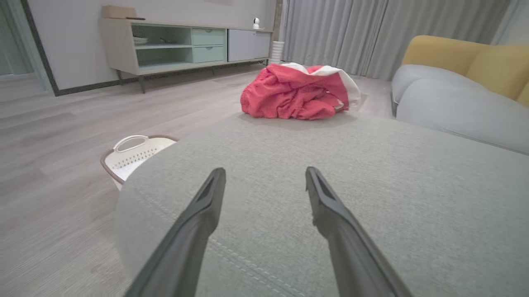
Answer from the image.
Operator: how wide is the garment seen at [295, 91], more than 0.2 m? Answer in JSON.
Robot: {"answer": false}
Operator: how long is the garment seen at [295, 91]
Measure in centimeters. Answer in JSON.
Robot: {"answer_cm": 21.5}
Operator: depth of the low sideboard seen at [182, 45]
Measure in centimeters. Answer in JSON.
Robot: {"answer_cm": 176.2}
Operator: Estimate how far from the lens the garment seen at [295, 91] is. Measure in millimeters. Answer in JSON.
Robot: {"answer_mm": 398}
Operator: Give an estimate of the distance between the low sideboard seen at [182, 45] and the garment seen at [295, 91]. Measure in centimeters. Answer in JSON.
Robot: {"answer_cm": 180.0}
